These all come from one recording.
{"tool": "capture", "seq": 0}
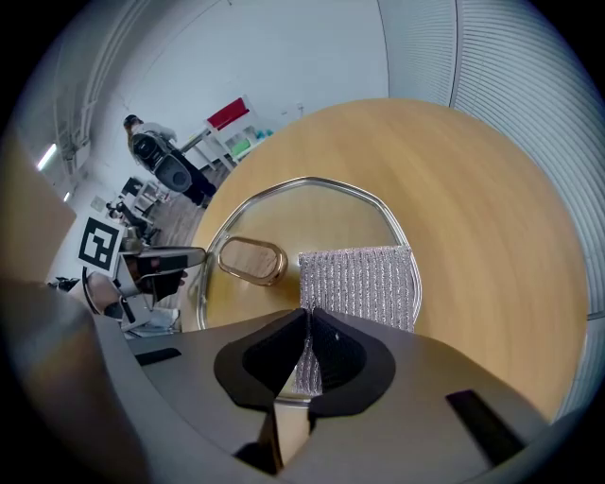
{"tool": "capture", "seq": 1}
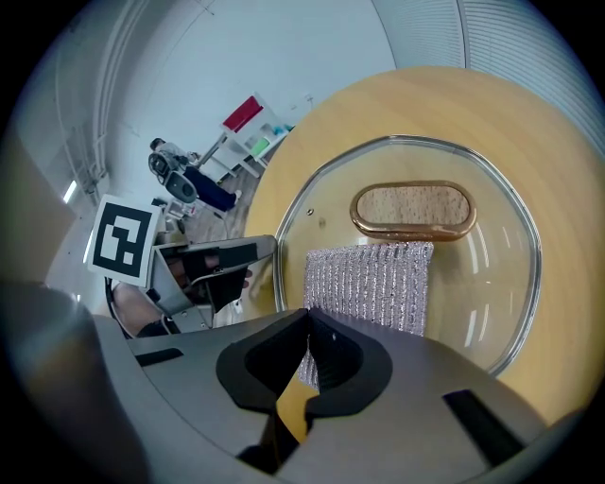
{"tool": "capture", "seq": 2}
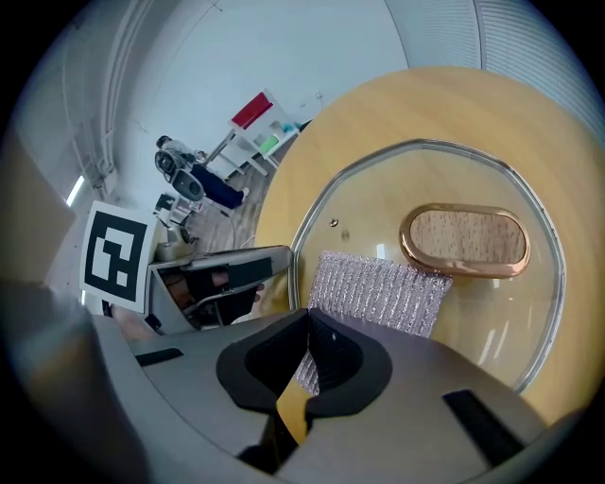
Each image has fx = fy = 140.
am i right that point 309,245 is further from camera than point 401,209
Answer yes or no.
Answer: Yes
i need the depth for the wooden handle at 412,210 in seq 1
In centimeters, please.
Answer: 6.7 centimeters
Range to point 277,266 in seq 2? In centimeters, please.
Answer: 14.4 centimeters
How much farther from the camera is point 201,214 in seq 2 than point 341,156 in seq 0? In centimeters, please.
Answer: 279.9 centimeters
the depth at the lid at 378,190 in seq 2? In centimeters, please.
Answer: 15.2 centimeters
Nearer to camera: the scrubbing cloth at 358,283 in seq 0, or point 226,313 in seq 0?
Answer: The scrubbing cloth at 358,283 in seq 0
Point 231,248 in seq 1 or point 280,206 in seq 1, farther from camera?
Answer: Point 280,206 in seq 1
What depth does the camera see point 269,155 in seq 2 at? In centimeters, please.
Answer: 110.1 centimeters
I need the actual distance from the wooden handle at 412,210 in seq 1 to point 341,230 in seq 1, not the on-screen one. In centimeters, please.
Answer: 9.8 centimeters
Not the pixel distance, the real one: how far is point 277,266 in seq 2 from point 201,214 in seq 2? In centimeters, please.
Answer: 396.9 centimeters
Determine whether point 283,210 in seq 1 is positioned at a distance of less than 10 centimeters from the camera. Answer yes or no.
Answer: No
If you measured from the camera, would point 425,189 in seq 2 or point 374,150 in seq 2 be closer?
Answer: Point 425,189 in seq 2
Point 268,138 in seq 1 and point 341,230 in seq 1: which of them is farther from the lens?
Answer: Point 268,138 in seq 1
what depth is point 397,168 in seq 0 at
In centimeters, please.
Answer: 19.0 centimeters
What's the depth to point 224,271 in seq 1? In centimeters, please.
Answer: 13.3 centimeters
